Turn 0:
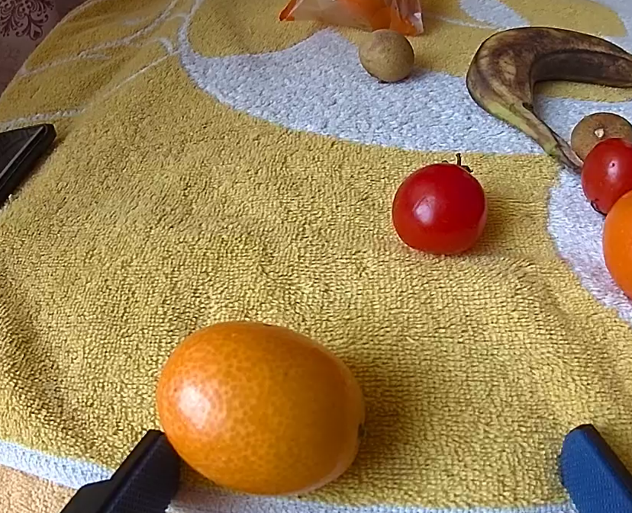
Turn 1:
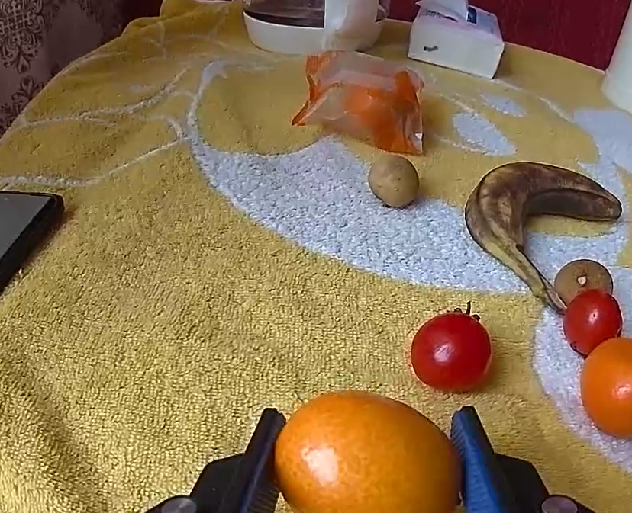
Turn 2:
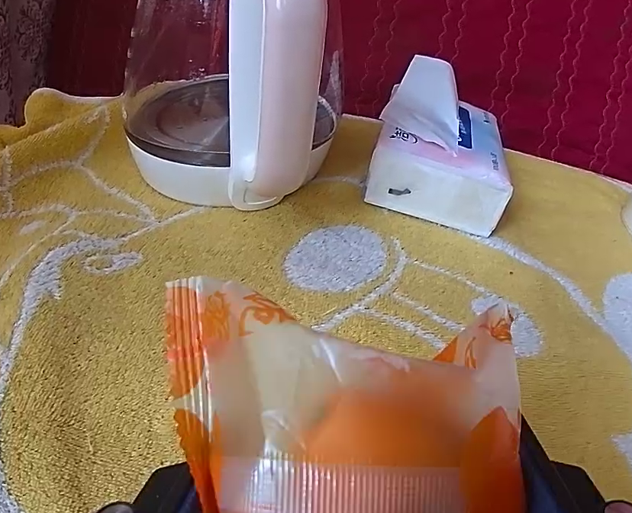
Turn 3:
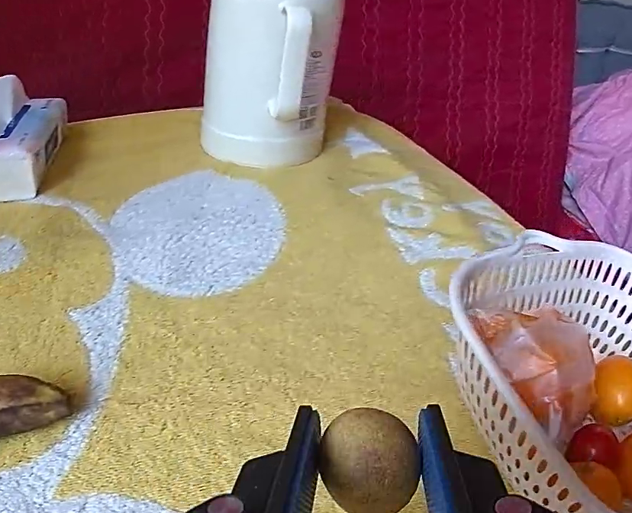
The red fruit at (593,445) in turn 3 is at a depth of 18.6 cm.
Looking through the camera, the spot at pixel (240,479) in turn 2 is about 7.8 cm away.
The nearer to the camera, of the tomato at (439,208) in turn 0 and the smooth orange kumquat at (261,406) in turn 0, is the smooth orange kumquat.
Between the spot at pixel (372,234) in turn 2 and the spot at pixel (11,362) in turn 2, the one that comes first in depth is the spot at pixel (11,362) in turn 2.
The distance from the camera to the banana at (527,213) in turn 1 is 23.2 cm.
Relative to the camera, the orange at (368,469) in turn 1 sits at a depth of 8.6 cm.
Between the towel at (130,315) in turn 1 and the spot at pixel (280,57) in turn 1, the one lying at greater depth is the spot at pixel (280,57) in turn 1.
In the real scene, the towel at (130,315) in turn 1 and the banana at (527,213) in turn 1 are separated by 20.0 cm, point to point.
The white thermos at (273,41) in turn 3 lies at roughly 36.1 cm from the camera.
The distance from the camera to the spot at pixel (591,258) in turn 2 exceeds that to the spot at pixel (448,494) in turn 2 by 22.7 cm.
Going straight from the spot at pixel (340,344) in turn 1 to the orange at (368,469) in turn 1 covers 9.0 cm.
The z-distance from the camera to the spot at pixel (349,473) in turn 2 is 7.6 cm.
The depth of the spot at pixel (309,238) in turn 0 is 15.2 cm.
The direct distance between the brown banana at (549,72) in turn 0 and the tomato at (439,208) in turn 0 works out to 13.2 cm.
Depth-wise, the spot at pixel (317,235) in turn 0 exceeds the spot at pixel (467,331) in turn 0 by 3.1 cm.
